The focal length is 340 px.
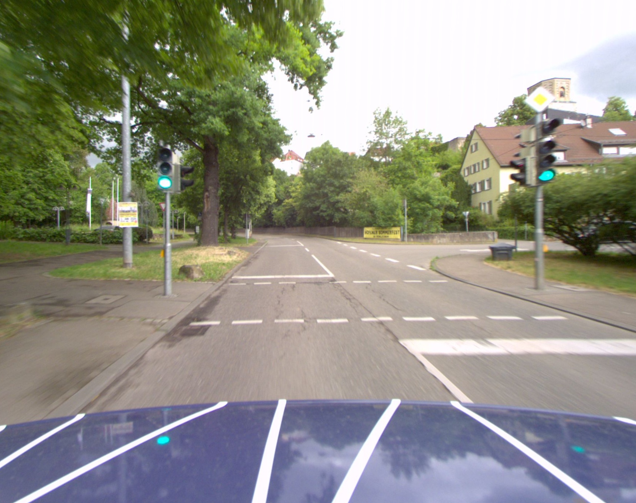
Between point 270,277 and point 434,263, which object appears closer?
point 270,277

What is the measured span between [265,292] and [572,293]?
7.37 meters

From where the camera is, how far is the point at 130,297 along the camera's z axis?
7580mm

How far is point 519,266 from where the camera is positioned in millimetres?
13007

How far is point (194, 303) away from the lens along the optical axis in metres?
7.30

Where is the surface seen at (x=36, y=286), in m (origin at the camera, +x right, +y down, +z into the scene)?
(-7.57, 0.94, 8.33)

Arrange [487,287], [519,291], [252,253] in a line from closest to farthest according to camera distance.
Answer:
[519,291]
[487,287]
[252,253]

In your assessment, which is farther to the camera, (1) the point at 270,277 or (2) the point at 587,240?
(2) the point at 587,240

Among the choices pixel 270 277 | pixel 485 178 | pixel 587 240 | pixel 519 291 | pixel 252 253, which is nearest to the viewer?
pixel 519 291

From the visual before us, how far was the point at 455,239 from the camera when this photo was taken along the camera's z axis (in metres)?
29.5

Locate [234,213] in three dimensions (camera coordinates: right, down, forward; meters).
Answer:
(-7.47, -3.34, 28.90)

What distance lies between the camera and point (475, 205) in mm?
46092

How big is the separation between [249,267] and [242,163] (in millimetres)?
12978

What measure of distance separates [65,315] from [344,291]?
627 centimetres

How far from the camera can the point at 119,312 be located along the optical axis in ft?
20.7

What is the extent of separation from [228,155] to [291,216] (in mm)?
34985

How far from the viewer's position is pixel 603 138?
138 ft

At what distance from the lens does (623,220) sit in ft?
38.0

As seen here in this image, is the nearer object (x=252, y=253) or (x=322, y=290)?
(x=322, y=290)

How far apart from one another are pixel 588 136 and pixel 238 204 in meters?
42.3

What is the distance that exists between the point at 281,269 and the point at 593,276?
9.98m

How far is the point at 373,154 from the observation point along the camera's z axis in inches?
1853

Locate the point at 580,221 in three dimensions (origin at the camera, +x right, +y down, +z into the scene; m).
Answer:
(9.68, -1.17, 13.65)
